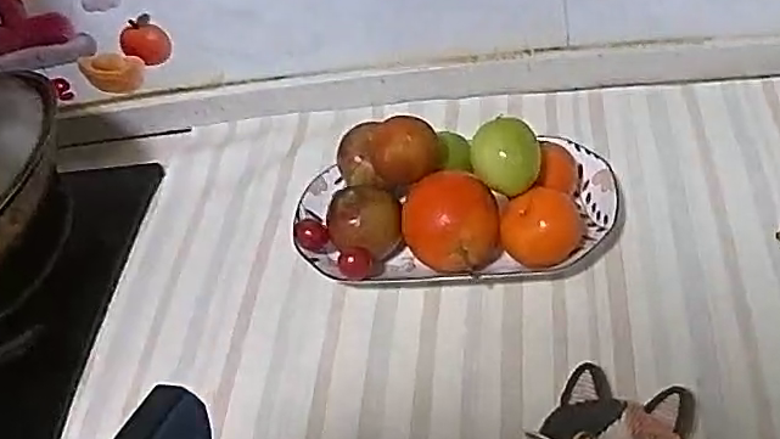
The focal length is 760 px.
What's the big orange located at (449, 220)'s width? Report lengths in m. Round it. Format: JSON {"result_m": 0.07}
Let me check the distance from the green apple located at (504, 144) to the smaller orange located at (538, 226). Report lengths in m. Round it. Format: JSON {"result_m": 0.07}
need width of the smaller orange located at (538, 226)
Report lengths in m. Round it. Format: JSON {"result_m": 0.06}
